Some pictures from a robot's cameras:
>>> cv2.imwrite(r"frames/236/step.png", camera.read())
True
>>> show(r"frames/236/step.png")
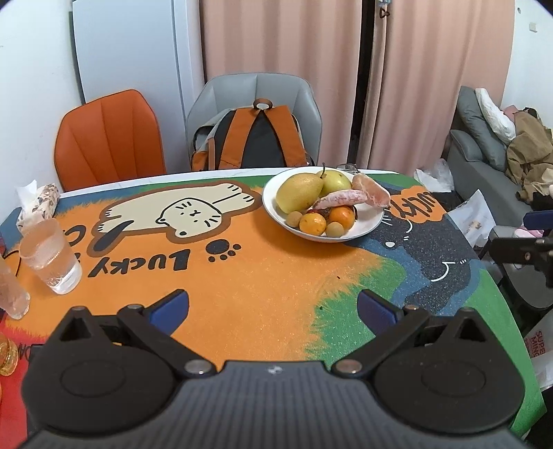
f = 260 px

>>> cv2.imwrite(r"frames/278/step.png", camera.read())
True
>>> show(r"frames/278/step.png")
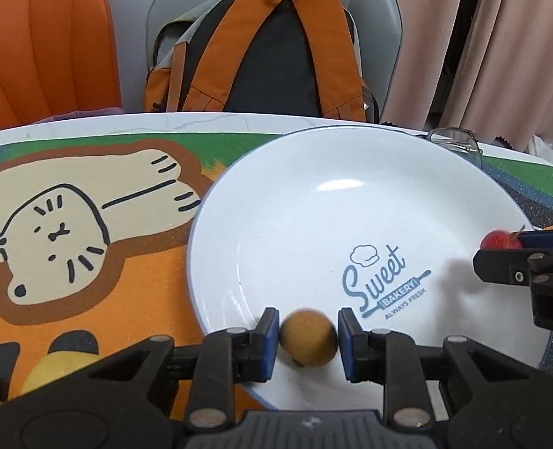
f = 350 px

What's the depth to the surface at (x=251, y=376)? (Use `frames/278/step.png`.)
Depth: 10.8 centimetres.
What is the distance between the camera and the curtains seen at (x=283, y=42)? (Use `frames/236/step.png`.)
119.8 centimetres.
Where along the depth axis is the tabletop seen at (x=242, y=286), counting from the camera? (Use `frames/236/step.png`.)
Its depth is about 34.2 centimetres.
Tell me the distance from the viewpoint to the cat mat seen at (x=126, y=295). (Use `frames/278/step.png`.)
The cat mat seen at (x=126, y=295) sits about 19.8 centimetres away.
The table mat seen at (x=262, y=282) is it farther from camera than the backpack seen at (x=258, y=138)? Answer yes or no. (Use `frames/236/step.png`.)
no
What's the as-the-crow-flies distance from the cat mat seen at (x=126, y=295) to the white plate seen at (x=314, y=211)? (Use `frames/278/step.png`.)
I'd say 13.1 centimetres.
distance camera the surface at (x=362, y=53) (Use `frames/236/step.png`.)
Estimated at 128.7 centimetres.
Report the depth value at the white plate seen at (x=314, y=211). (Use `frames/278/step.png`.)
Approximately 22.5 centimetres.
